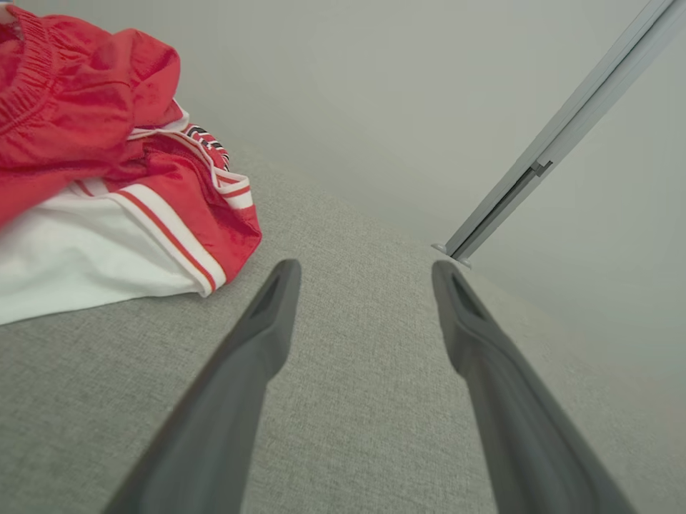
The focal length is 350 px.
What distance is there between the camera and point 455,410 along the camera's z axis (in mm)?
249

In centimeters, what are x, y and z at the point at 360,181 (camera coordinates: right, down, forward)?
(3.7, -15.5, 72.0)

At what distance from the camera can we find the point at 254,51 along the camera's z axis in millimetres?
629

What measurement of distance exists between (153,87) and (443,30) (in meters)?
0.492

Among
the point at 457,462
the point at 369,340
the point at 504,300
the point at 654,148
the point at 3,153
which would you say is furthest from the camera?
the point at 654,148

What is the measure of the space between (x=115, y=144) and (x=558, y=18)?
640 millimetres

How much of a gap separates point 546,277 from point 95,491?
2.713 feet

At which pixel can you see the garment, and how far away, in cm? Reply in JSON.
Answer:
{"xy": [64, 165], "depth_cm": 19.4}

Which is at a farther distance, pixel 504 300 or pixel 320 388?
pixel 504 300

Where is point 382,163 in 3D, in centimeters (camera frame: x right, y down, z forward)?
(8.0, -18.5, 69.0)

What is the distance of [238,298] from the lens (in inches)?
9.48

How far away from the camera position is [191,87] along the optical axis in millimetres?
689

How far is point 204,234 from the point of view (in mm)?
221

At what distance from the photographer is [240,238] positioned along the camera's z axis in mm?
246

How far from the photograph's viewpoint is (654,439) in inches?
13.60

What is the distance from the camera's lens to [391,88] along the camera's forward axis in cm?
61.3

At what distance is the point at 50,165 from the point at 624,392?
576 mm

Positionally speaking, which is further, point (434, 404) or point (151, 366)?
point (434, 404)
